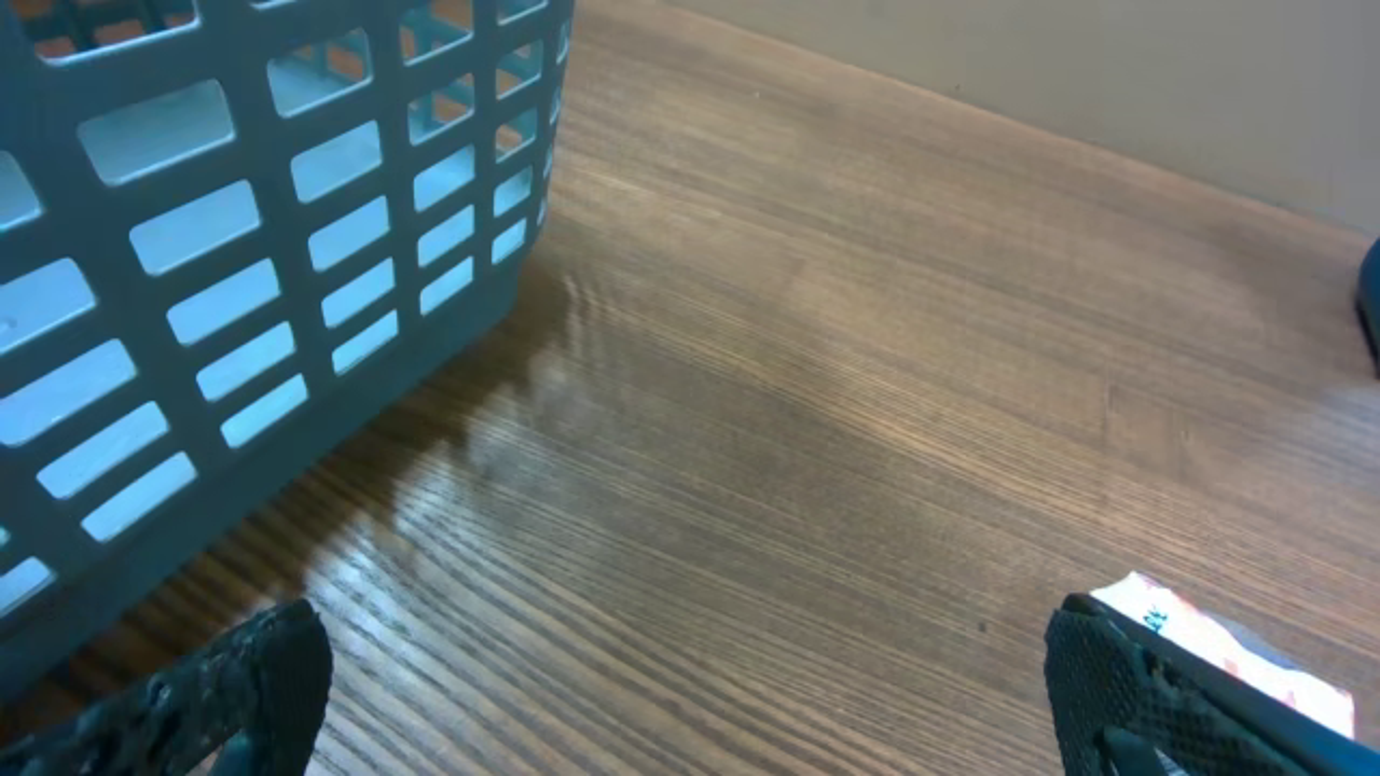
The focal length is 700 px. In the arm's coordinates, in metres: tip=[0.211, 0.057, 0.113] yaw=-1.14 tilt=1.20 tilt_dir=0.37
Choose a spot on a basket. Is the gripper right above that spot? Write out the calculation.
Basket: at (274, 154)
Spot straight below the gripper: below the picture
Gap right in the picture ≈ -0.091 m
Gap up in the picture ≈ 0.101 m
Picture right, in the arm's axes = (cos(yaw), sin(yaw)) = (cos(-1.14), sin(-1.14)) = (0.418, -0.909)
Picture up, in the arm's axes = (-sin(yaw), cos(yaw)) = (0.909, 0.418)
Move = gap right × picture right + gap up × picture up = -0.091 × (0.418, -0.909) + 0.101 × (0.909, 0.418) = (0.054, 0.125) m
New position = tip + move = (0.211, 0.057) + (0.054, 0.125) = (0.265, 0.182) m
Length of the move = √(0.054² + 0.125²) = 0.136 m
Lined up (within 0.02 m)? 0.136 ≥ 0.02, so no
